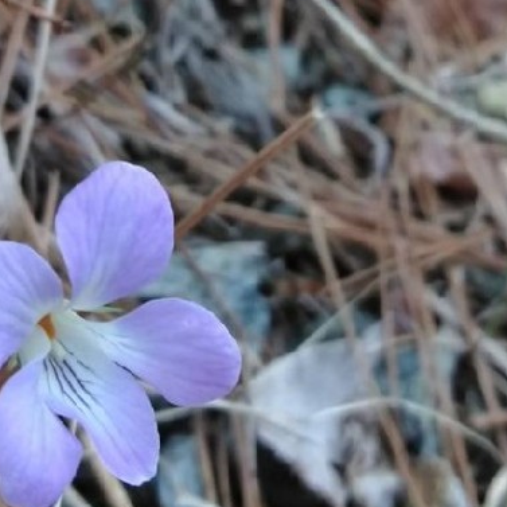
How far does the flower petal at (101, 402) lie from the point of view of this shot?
I'd say 97 mm.

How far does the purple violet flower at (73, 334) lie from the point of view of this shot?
I'd say 100 mm.

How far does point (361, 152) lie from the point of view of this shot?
I'd say 159 mm.

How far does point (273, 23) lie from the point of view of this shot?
I'd say 157 mm.

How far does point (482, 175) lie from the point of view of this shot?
I'd say 161 mm.

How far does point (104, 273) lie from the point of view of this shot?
I'd say 98 mm.

